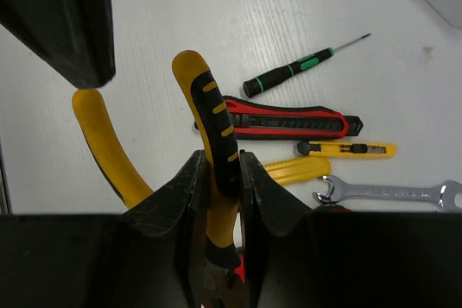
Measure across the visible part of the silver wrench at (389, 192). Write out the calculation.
Physical size ≈ 13.0 cm
Edges: (328, 190), (455, 196)
Size in pixels = √((455 - 328)² + (196 - 190)²) = 127 px
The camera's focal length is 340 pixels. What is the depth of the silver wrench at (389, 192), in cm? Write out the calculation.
Distance from the camera = focal length × physical size / size in pixels = 340 × 13.0 / 127 = 34.8 cm
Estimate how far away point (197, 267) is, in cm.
9.2
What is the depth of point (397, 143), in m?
0.340
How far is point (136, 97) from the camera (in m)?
0.327
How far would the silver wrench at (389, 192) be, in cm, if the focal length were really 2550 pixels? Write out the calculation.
Distance from the camera = focal length × physical size / size in pixels = 2550 × 13.0 / 127 = 261.0 cm
